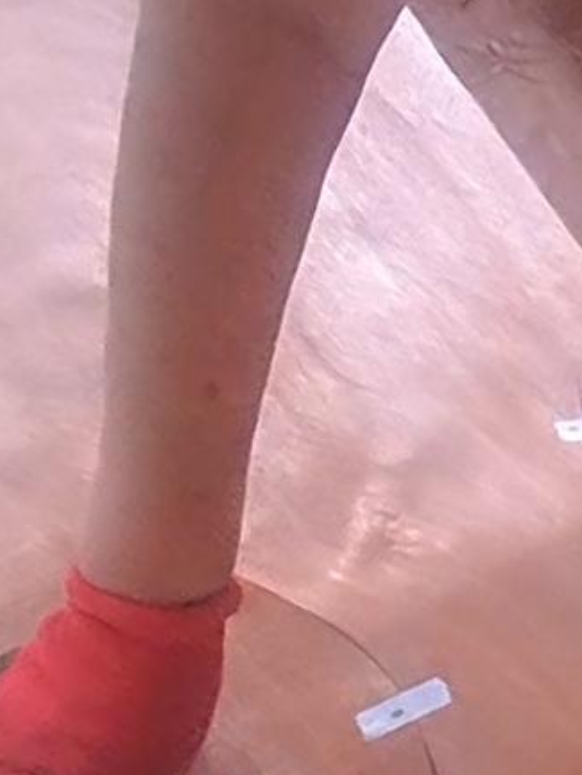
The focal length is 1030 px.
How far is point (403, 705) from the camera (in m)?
0.464
